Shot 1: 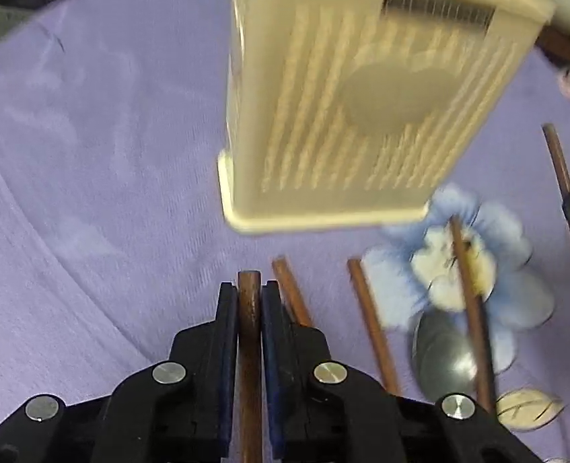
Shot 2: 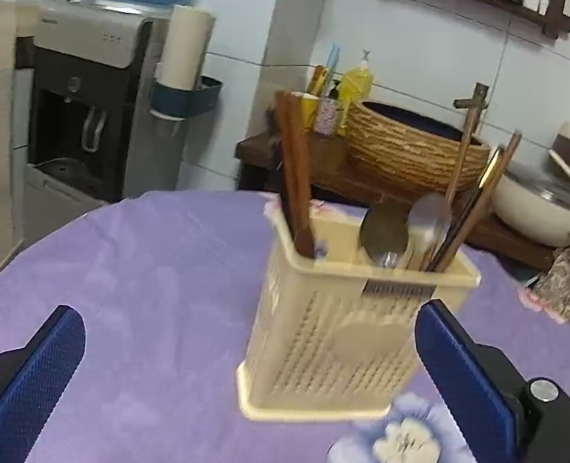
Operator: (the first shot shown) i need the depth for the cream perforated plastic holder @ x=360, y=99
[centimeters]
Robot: 16.7
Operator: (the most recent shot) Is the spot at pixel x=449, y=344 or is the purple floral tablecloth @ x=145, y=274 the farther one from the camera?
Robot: purple floral tablecloth @ x=145, y=274
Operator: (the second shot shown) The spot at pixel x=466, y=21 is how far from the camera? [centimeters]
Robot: 106.0
